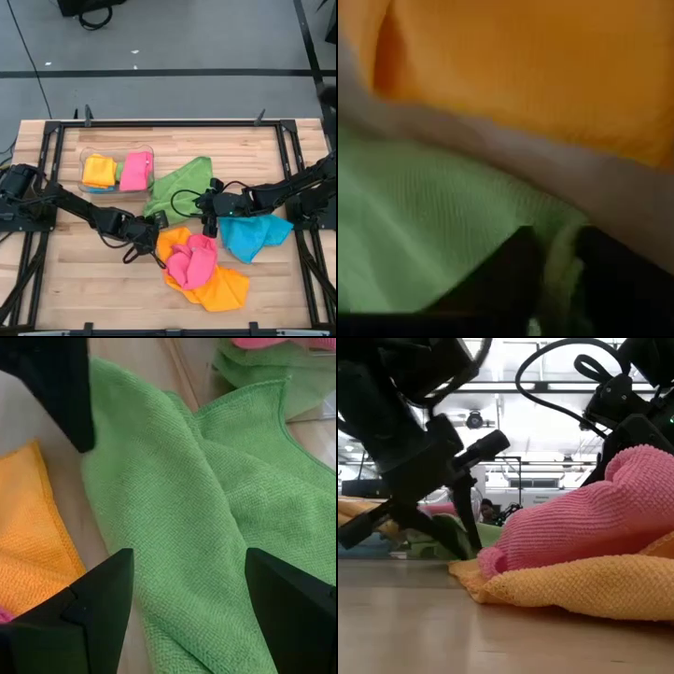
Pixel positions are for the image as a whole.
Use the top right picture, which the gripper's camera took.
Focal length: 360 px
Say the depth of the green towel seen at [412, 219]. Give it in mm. Around 155 mm.
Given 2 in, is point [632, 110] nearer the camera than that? No.
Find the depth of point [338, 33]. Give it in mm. Around 169 mm.
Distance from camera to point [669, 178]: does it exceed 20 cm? No.
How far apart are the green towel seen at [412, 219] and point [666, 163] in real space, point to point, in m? Around 0.107 m.
